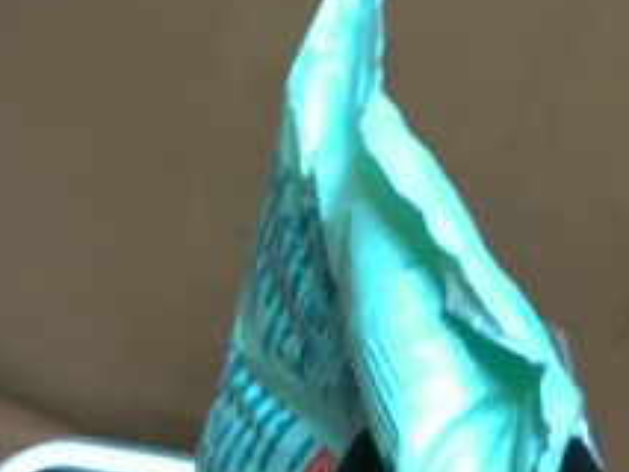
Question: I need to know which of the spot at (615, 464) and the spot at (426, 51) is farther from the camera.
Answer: The spot at (615, 464) is further away.

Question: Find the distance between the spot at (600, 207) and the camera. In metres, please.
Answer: I'd say 0.263m.

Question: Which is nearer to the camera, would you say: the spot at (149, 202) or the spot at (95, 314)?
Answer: The spot at (149, 202) is closest.

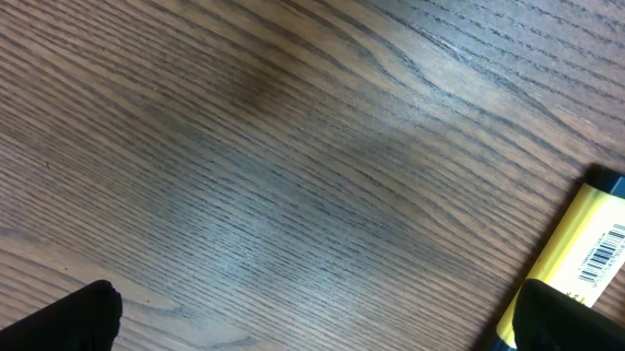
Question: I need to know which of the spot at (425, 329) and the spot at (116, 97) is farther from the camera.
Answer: The spot at (425, 329) is further away.

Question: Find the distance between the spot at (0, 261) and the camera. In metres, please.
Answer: I'd say 0.181m.

